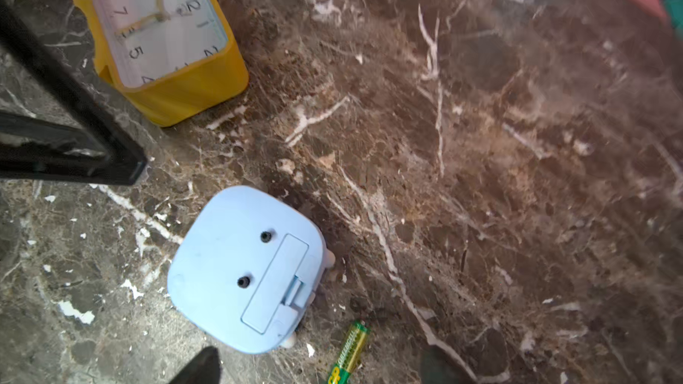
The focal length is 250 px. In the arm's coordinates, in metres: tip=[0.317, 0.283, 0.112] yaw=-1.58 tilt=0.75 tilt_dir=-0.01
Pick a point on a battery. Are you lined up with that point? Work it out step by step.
Battery: at (357, 334)
Where the gripper would land, going straight down: (318, 325)
Error right in the picture ≈ 0.027 m
Error up in the picture ≈ -0.004 m
Picture right, in the arm's axes = (cos(yaw), sin(yaw)) = (cos(-1.58), sin(-1.58)) = (-0.009, -1.000)
Picture up, in the arm's axes = (-sin(yaw), cos(yaw)) = (1.000, -0.009)
Move = error right × picture right + error up × picture up = 0.027 × (-0.009, -1.000) + (-0.004) × (1.000, -0.009) = (-0.004, -0.027) m
Target = tip + move = (0.317, 0.283) + (-0.004, -0.027) = (0.313, 0.256) m
Distance to move = √((-0.004)² + (-0.027)²) = 0.027 m
Lined up (within 0.02 m)? 0.027 ≥ 0.02, so no
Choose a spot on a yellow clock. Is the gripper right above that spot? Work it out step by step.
Yellow clock: at (169, 60)
Where the gripper would land, going straight down: (318, 325)
Error right in the picture ≈ -0.126 m
Error up in the picture ≈ 0.192 m
Picture right, in the arm's axes = (cos(yaw), sin(yaw)) = (cos(-1.58), sin(-1.58)) = (-0.009, -1.000)
Picture up, in the arm's axes = (-sin(yaw), cos(yaw)) = (1.000, -0.009)
Move = error right × picture right + error up × picture up = -0.126 × (-0.009, -1.000) + 0.192 × (1.000, -0.009) = (0.193, 0.124) m
Target = tip + move = (0.317, 0.283) + (0.193, 0.124) = (0.510, 0.407) m
Distance to move = √(0.193² + 0.124²) = 0.229 m
Lined up (within 0.02 m)? 0.229 ≥ 0.02, so no
